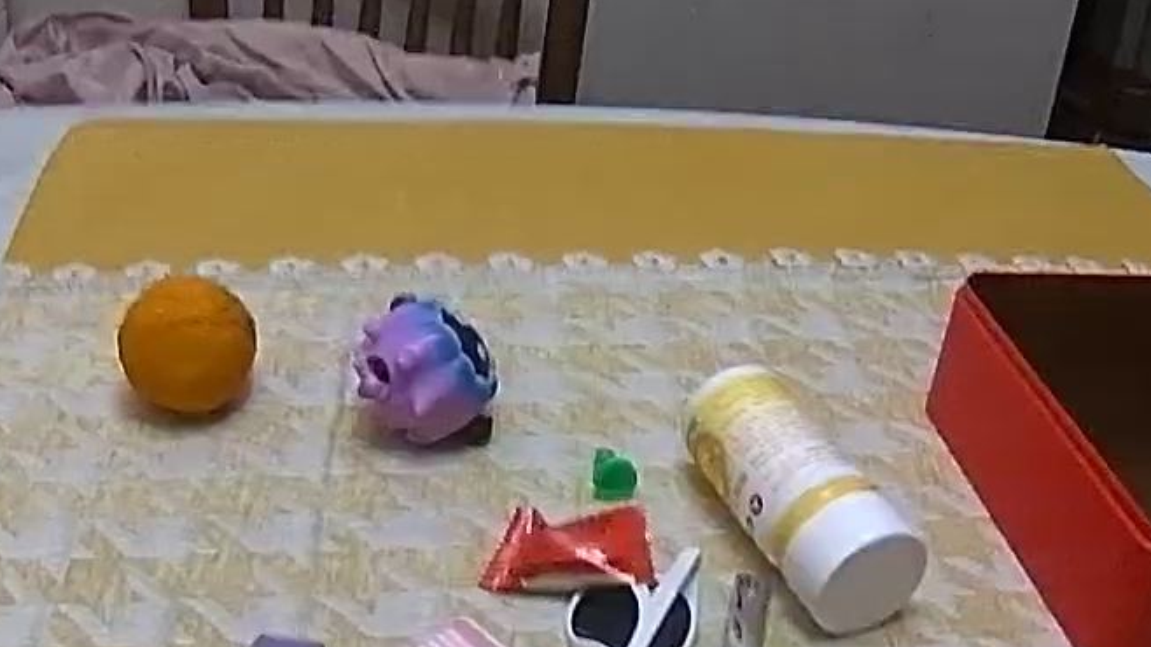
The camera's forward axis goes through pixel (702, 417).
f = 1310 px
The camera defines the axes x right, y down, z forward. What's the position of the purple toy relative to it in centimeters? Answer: [-9.4, -1.5, 47.9]
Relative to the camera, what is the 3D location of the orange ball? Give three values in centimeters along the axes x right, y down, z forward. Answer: [-18.6, -2.5, 47.5]
